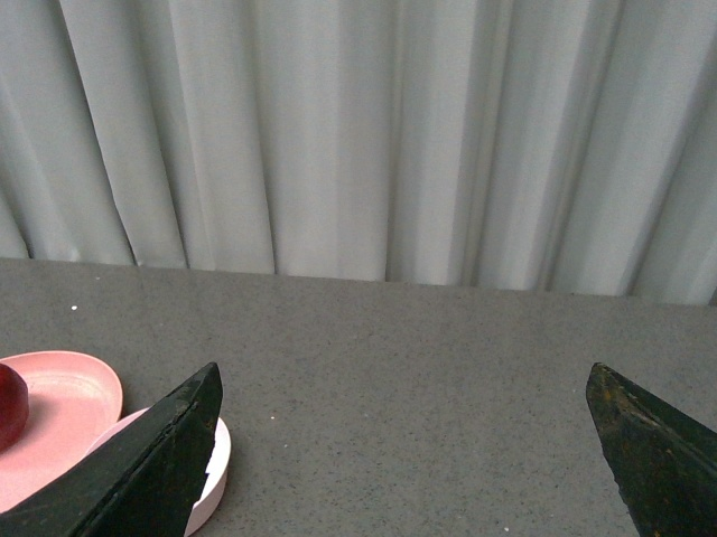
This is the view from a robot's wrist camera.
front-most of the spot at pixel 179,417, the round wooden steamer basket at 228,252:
Not found.
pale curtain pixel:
359,134
